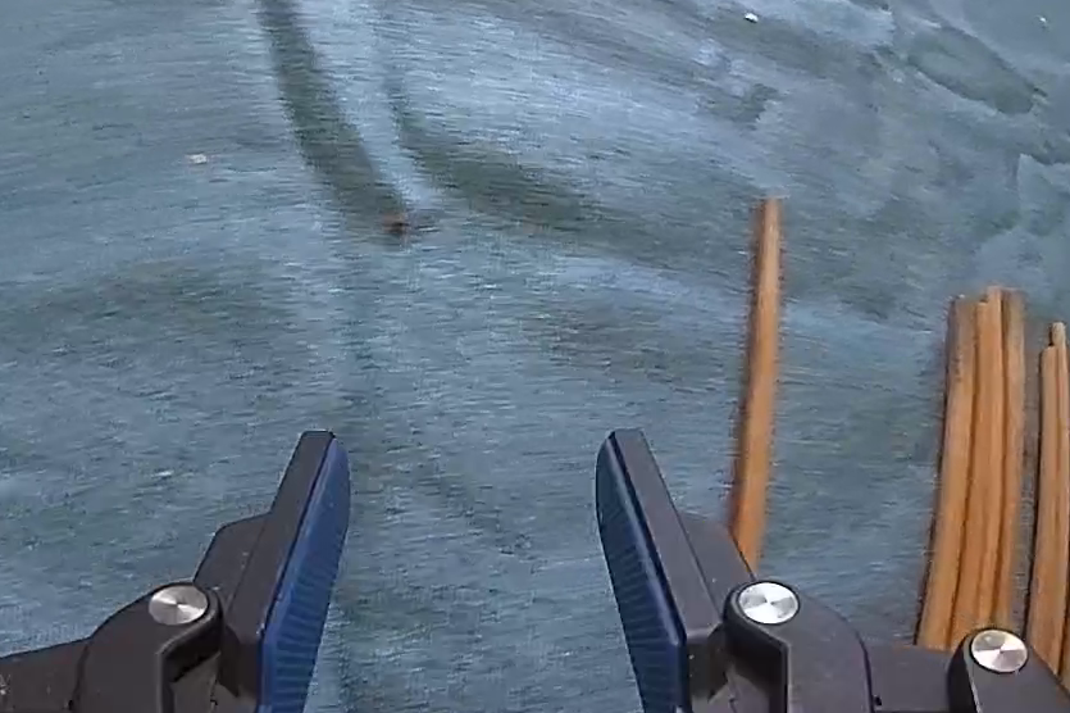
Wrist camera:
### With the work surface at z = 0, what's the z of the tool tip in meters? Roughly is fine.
0.03 m

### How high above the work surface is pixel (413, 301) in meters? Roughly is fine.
0.00 m

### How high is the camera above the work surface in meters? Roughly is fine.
0.16 m

